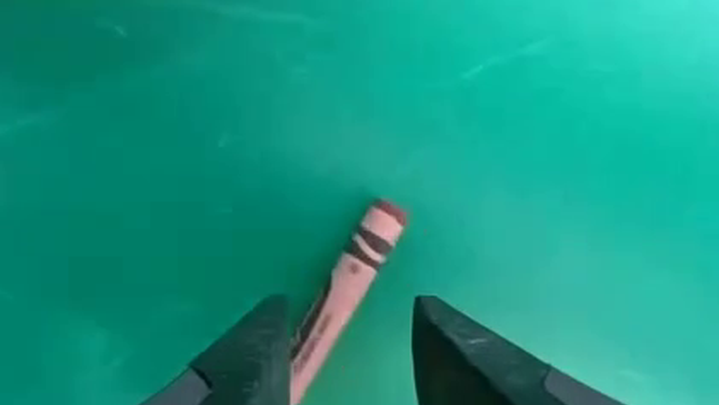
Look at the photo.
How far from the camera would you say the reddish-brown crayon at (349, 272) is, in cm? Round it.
12 centimetres
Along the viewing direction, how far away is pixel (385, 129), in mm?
123 millimetres
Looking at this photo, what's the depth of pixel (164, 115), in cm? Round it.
11 centimetres
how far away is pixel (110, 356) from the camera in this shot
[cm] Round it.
11 centimetres
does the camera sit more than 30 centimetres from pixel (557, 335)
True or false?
false
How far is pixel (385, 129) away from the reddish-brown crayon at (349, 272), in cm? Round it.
3 centimetres
